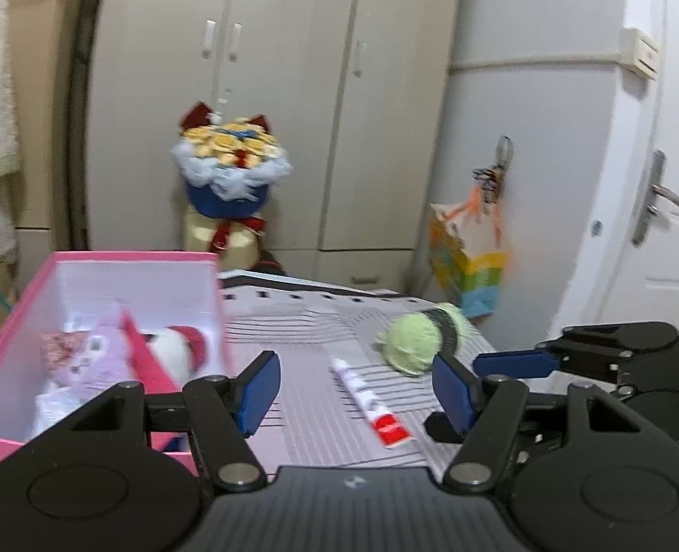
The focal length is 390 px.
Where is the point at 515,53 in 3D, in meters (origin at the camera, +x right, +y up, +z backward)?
(0.467, 0.594, -0.856)

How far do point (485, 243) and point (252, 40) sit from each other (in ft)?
2.63

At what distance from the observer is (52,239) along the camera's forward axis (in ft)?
3.34

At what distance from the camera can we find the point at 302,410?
0.40 metres

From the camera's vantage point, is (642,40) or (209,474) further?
(642,40)

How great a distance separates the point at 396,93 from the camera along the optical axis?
1.10 m

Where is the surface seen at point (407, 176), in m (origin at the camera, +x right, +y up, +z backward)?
(0.220, 0.322, -1.236)

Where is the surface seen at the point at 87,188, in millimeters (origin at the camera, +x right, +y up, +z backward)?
(-692, 234, -903)

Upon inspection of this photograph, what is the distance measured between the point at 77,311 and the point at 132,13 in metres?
0.82

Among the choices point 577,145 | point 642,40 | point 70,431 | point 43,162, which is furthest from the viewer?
point 43,162

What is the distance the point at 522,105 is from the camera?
2.809ft

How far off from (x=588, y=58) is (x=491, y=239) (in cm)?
50.1

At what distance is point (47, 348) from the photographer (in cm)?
32.9

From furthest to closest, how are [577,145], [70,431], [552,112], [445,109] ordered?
[445,109] > [552,112] > [577,145] > [70,431]

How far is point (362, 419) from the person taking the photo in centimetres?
40.3

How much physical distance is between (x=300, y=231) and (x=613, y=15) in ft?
3.38

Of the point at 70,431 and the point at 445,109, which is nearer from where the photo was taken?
the point at 70,431

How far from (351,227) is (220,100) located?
56.3 centimetres

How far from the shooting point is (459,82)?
1.14 m

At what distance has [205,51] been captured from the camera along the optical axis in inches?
34.21

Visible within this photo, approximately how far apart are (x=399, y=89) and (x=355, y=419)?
39.94 inches

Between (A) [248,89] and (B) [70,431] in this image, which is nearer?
(B) [70,431]

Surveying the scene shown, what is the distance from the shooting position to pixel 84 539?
40mm
